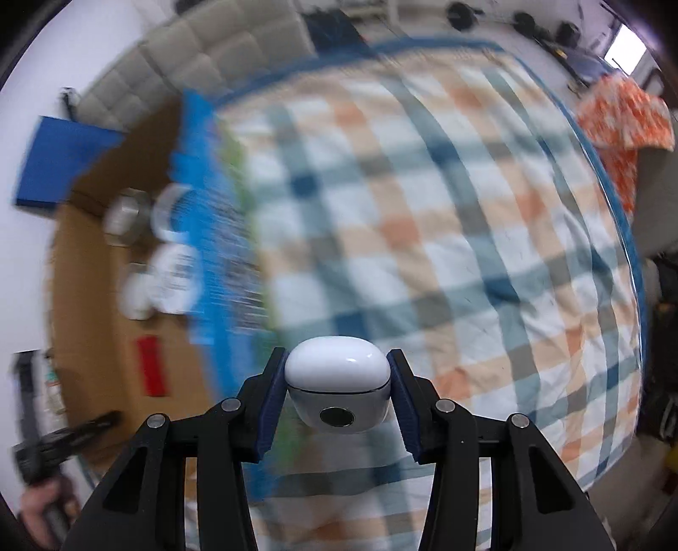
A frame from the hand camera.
3D dist the red case at pixel column 151, row 367 to the glossy white pebble-shaped case at pixel column 337, row 369 (millimetres) = 276
less depth (the red case at pixel column 151, row 367 vs the glossy white pebble-shaped case at pixel column 337, row 369) = glossy white pebble-shaped case
the glossy white pebble-shaped case at pixel column 337, row 369 measured width (millimetres) = 41
